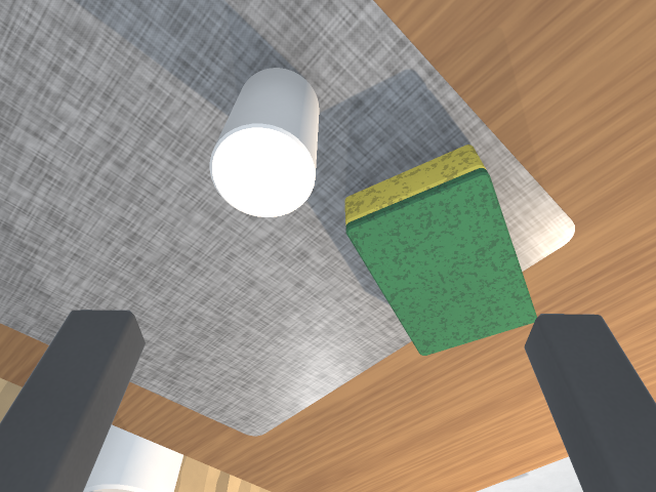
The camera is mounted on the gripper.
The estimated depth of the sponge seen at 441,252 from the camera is 23.3 cm.
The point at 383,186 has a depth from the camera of 23.7 cm.
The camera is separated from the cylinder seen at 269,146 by 15.9 cm.
